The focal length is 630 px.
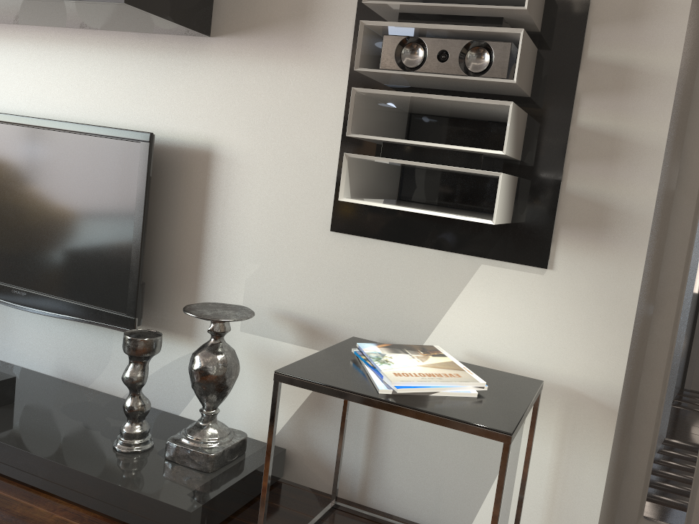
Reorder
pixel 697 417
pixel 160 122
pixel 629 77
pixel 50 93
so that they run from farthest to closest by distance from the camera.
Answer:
1. pixel 50 93
2. pixel 160 122
3. pixel 697 417
4. pixel 629 77

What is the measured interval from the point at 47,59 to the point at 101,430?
1414 millimetres

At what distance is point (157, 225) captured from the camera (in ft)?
7.77

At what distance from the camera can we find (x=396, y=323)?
6.53ft

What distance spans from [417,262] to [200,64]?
3.40ft

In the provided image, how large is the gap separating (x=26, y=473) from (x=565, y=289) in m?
1.70

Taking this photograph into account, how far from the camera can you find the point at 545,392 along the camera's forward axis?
180 cm

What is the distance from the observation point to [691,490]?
1914 millimetres

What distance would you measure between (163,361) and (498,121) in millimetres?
1472

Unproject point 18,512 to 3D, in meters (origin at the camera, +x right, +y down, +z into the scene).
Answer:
(-0.93, 0.71, 1.90)

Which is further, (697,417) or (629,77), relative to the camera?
(697,417)

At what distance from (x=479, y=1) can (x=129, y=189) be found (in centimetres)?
132

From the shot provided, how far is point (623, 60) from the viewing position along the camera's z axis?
5.37 ft

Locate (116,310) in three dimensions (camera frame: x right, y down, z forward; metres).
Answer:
(-0.80, 0.17, 2.30)

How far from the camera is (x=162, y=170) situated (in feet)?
7.68

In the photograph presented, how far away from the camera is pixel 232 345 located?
2266 mm

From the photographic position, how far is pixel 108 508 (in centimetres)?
190

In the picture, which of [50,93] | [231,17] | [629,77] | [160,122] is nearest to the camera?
[629,77]

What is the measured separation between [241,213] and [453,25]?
3.21ft

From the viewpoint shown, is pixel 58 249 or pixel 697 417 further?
pixel 58 249

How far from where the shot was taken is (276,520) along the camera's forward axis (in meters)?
1.97

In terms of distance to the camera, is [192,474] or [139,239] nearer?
[192,474]

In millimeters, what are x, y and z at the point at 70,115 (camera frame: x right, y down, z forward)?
(-1049, -556, 2506)
